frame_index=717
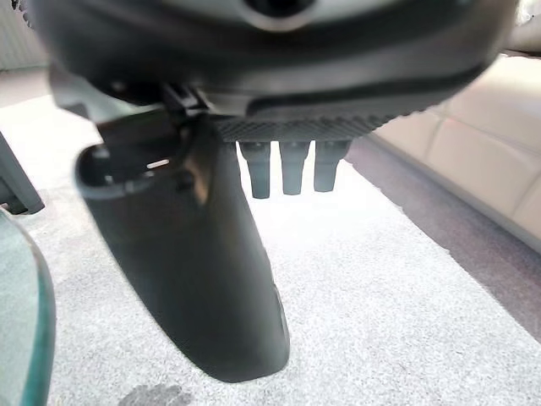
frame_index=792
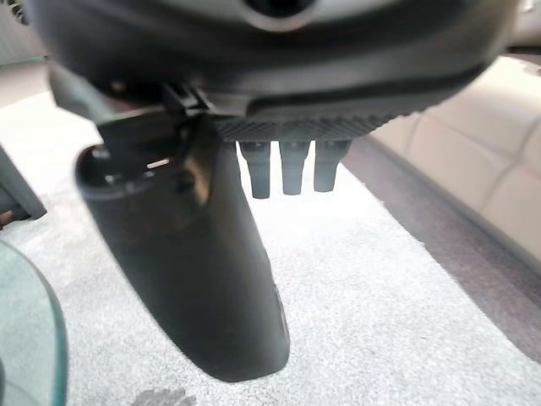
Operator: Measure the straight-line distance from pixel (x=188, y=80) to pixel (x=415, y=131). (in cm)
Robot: 82.3
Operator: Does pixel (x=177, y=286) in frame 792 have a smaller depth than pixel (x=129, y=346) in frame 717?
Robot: Yes.
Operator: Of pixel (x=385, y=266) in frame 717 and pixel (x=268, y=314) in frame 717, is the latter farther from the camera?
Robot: No.
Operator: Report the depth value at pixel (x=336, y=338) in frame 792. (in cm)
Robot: 45.8
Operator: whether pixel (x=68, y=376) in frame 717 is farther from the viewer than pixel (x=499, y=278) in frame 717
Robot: No.
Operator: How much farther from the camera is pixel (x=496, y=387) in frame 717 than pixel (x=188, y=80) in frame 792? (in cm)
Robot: 30.0
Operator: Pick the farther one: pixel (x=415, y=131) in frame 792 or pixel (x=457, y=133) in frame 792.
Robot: pixel (x=415, y=131) in frame 792
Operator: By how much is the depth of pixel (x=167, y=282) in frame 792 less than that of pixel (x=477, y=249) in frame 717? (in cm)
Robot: 50.9
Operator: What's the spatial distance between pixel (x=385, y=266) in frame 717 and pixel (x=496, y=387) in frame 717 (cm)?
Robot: 24.3
